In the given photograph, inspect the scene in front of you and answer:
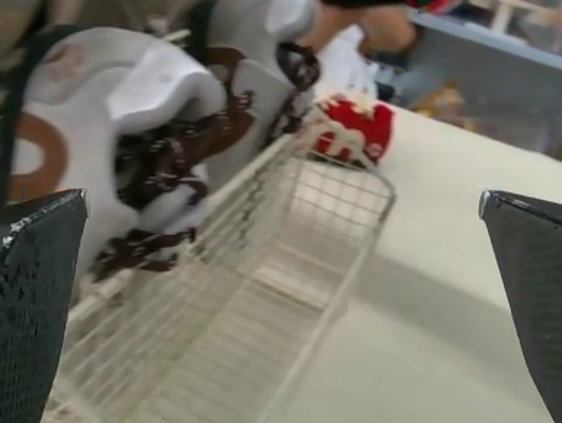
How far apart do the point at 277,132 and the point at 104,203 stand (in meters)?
0.14

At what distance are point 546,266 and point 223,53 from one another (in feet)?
0.81

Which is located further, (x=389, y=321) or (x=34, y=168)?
(x=389, y=321)

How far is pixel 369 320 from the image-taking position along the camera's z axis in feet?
1.44

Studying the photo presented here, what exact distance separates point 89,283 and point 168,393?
0.17m

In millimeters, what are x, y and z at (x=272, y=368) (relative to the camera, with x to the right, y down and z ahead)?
(-6, 100, 378)

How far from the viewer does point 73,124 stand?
185 millimetres

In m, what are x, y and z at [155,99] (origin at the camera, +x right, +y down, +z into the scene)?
(-0.041, -0.036, 0.183)

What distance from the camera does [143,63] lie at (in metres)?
0.19

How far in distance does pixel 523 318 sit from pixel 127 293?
16.9 cm

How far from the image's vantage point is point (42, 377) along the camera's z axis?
0.263ft

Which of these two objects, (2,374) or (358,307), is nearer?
(2,374)

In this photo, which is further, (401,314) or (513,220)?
(401,314)

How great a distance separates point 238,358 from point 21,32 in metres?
0.24

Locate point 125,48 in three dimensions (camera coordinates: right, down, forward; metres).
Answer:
(-0.054, -0.056, 0.191)

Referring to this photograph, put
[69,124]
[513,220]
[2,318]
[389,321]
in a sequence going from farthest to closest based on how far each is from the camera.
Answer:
[389,321]
[69,124]
[513,220]
[2,318]

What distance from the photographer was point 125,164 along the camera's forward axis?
0.638 ft

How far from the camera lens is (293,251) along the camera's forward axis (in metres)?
0.48

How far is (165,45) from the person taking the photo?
7.72 inches

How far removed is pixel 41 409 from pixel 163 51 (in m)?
0.14

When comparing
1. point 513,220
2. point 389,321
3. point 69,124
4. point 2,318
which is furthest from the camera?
point 389,321

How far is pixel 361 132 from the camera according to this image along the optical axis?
625 millimetres

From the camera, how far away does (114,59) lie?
0.19 metres
